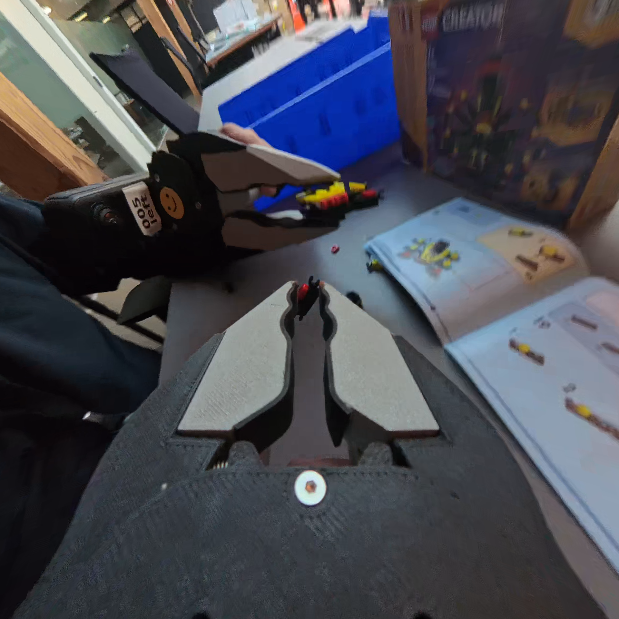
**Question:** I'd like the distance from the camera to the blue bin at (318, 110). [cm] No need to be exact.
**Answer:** 30 cm

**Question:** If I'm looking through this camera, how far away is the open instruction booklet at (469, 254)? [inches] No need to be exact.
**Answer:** 8 in

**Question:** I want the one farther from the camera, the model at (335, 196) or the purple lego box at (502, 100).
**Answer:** The purple lego box

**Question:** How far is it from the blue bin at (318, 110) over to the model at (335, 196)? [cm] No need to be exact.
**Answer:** 22 cm

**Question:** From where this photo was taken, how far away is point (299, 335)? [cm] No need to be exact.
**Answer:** 24 cm

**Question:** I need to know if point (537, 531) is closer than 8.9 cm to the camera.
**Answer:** Yep

